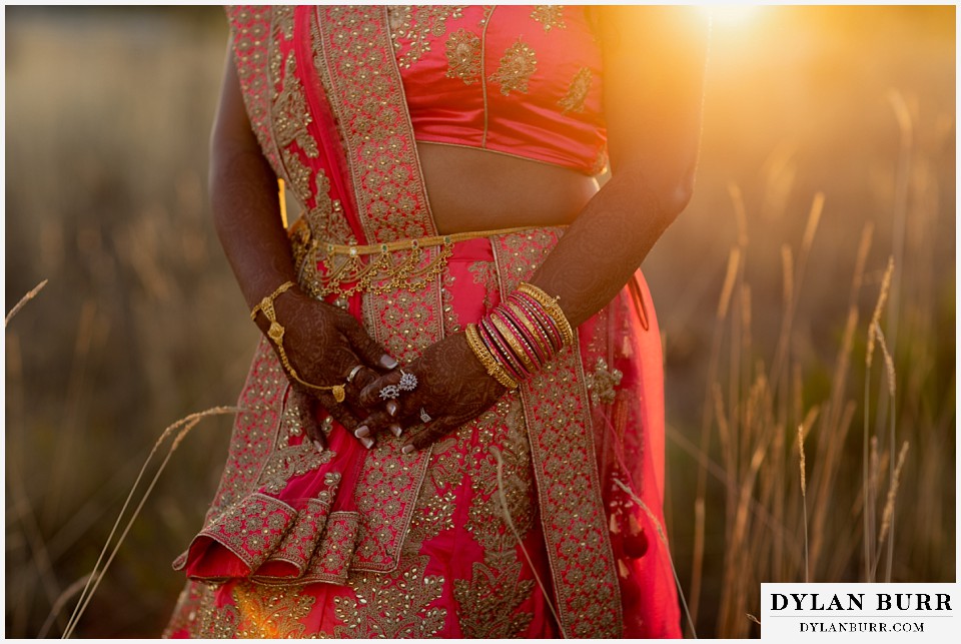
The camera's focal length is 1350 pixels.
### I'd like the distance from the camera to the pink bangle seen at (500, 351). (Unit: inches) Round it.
44 inches.

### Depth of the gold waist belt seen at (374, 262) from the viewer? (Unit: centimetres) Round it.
120 centimetres.

